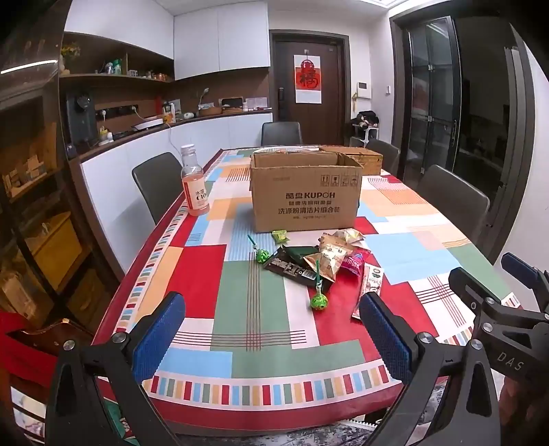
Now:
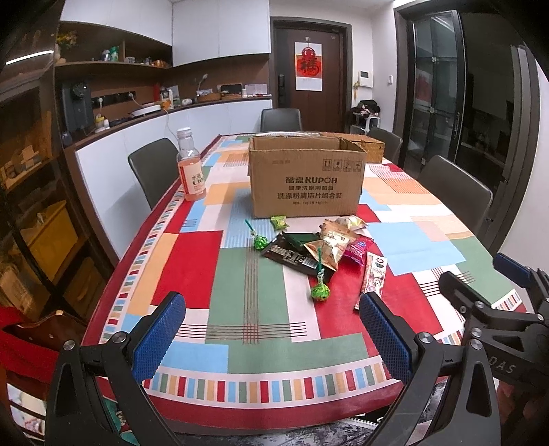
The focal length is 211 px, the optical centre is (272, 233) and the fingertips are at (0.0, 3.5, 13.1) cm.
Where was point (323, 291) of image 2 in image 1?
[322, 301]
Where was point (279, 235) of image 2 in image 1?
[279, 248]
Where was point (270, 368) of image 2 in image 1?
[272, 373]
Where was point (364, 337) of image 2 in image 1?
[361, 343]
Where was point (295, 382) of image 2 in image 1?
[295, 386]
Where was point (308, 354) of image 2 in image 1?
[307, 359]
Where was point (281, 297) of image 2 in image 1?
[282, 307]
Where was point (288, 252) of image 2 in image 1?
[288, 264]
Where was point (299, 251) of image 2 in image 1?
[298, 264]
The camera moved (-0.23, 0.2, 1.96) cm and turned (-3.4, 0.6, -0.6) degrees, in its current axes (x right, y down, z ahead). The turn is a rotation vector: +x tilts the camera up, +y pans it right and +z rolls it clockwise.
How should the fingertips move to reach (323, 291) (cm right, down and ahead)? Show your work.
In image 1: (322, 301)
Lens distortion: small
Corrected for the turn = (322, 301) rotated by (3.4, -0.6, 0.6) degrees = (318, 288)
Parallax in x = 318 − 323 = -5 px, too small to triangulate
Depth by eye ≈ 27.7 cm
Right of the camera ≈ 7.1 cm
Down from the camera ≈ 7.9 cm
From the fingertips = (right, down, depth) − fingertips = (7.1, 7.9, 27.7) − (0.0, 3.5, 13.1) = (7.1, 4.4, 14.6) cm
Between the fingers? no
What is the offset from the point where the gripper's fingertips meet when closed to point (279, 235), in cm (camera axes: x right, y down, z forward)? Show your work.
In image 1: (279, 248)
Lens distortion: small
Corrected for the turn = (279, 248) rotated by (3.4, -0.6, 0.6) degrees = (277, 236)
Parallax in x = 277 − 279 = -2 px, too small to triangulate
Depth by eye ≈ 38.8 cm
Right of the camera = (x − centre x) × depth / focal length = (279 − 272) × 38.8 / 211 = 1.3 cm
Down from the camera = (y − centre y) × depth / focal length = (235 − 233) × 38.8 / 211 = 0.4 cm
From the fingertips = (right, down, depth) − fingertips = (1.3, 0.4, 38.8) − (0.0, 3.5, 13.1) = (1.3, -3.1, 25.7) cm
Between the fingers? no
